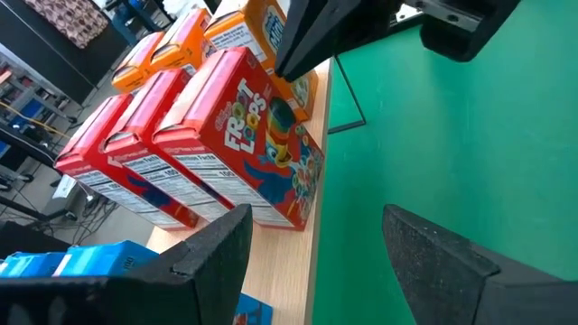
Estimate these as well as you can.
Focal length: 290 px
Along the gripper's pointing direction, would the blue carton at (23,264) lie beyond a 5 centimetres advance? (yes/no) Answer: no
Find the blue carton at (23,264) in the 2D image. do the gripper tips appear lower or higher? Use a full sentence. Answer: In the 2D image, the gripper tips appear higher than the blue carton at (23,264).
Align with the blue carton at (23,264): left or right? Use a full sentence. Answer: With the gripper as reference, the blue carton at (23,264) sits to the left.
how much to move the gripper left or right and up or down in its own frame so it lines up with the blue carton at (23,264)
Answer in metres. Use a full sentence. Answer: The in-plane displacement from the gripper axis to the blue carton at (23,264) amounts to 0.145 metres left and 0.041 metres down.
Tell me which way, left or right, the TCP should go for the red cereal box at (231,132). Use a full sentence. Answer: Measured against the claw, the red cereal box at (231,132) lies left.
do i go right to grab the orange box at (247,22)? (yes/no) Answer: no
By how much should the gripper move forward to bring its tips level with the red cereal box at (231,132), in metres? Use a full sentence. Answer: In the gripper's forward direction, the gap from the tips to the red cereal box at (231,132) measures 0.067 metres.
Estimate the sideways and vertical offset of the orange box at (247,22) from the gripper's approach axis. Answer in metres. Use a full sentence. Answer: Aligning the claw with the orange box at (247,22) in the gripper frame takes 0.045 metres left and 0.083 metres up.
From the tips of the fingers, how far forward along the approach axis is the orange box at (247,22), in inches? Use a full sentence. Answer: Measured along the approach axis, the fingertips are short of the orange box at (247,22) by 6.1 inches.
